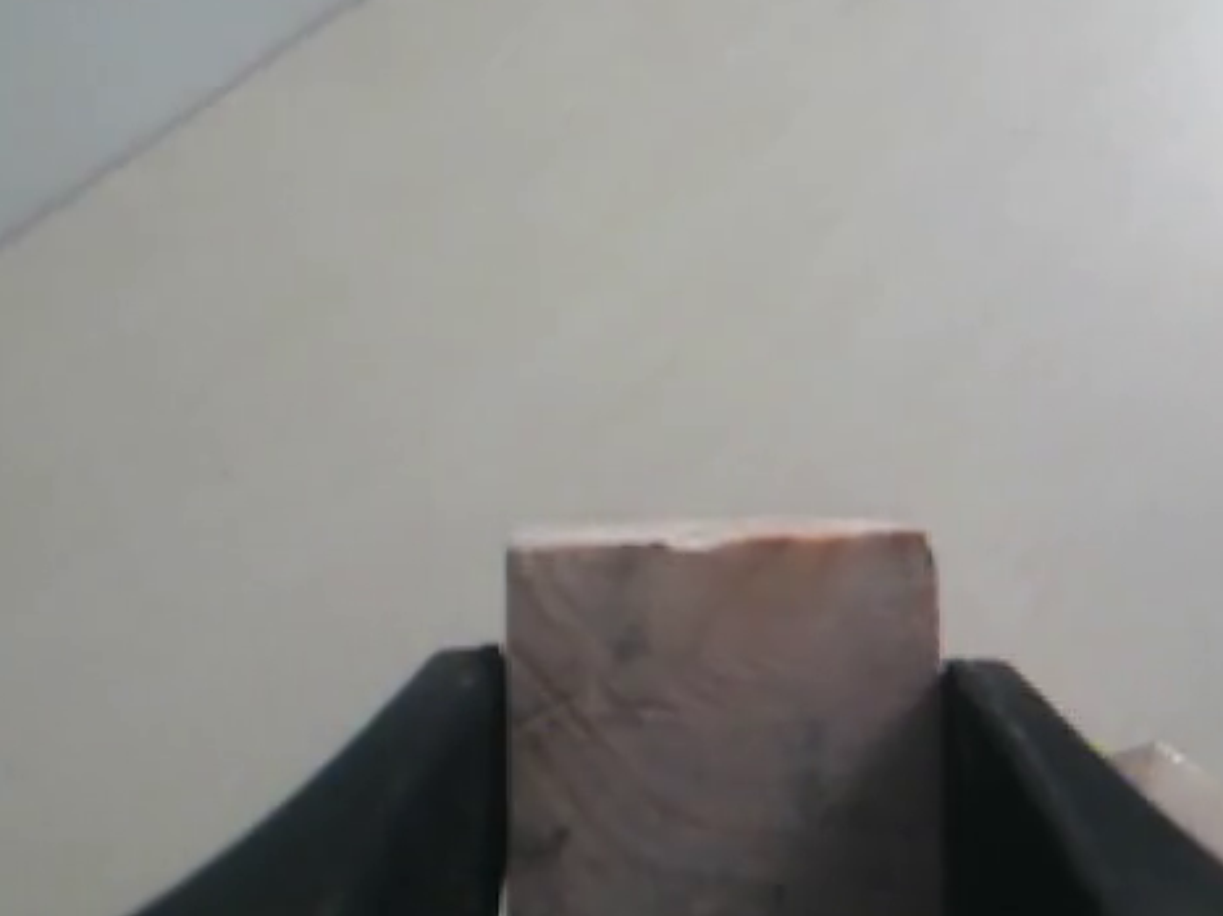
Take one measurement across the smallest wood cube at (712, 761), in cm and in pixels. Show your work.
Actual size ≈ 3.7 cm
Edge pixels: (510, 761), (938, 761)
Apparent size = 938 − 510 = 428 px
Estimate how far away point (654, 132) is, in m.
0.518
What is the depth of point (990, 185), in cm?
52.6
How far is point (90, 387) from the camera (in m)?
0.452
